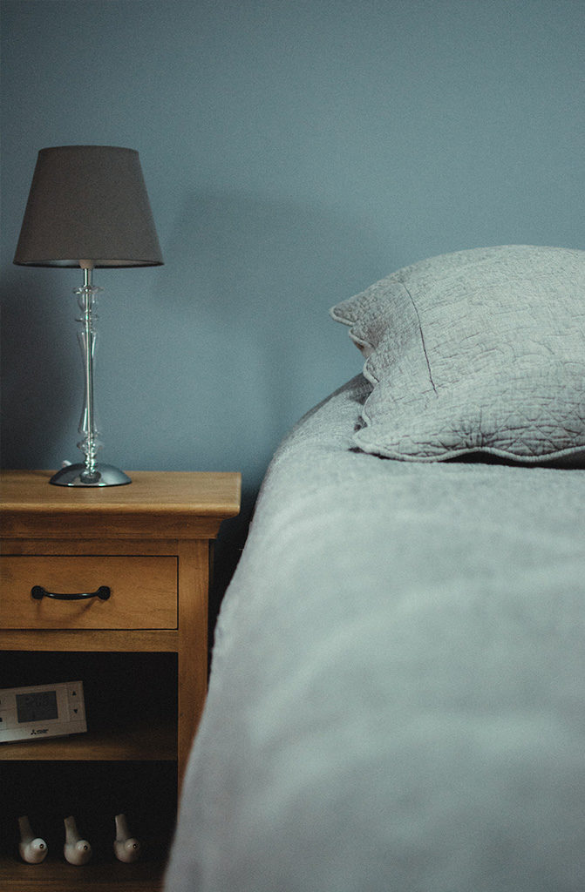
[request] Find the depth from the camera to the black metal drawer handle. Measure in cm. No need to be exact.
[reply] 144 cm.
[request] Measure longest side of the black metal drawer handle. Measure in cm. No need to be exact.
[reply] 10 cm.
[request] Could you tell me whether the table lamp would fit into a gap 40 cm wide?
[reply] Yes.
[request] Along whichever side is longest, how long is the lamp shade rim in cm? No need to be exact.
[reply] 22 cm.
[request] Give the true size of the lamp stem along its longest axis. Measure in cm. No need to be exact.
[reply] 31 cm.
